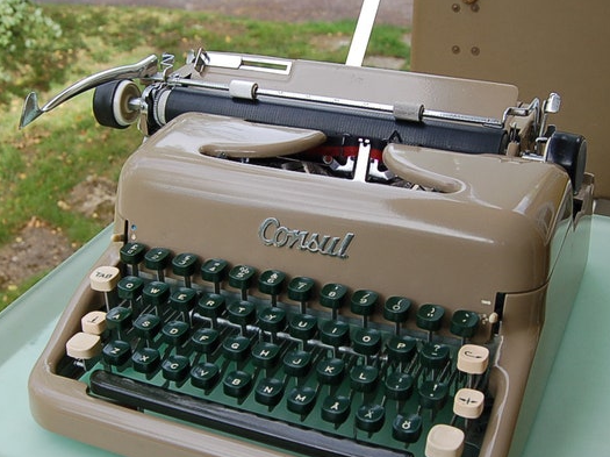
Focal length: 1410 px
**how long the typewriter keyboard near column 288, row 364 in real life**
24.1 centimeters

